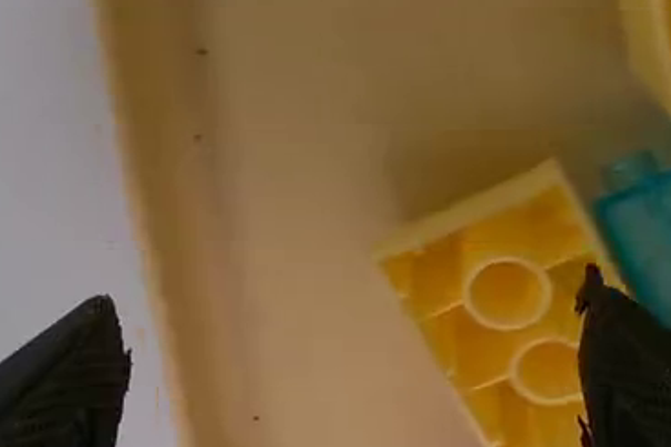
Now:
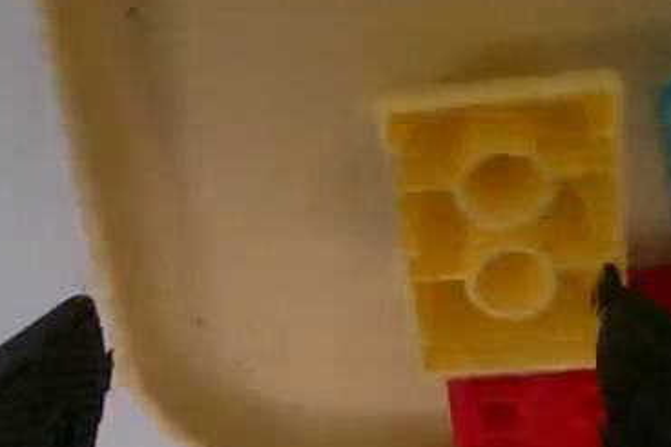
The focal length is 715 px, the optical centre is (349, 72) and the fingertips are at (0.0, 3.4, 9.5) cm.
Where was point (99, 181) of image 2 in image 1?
[170, 303]
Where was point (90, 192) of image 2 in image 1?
[163, 312]
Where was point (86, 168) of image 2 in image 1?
[159, 288]
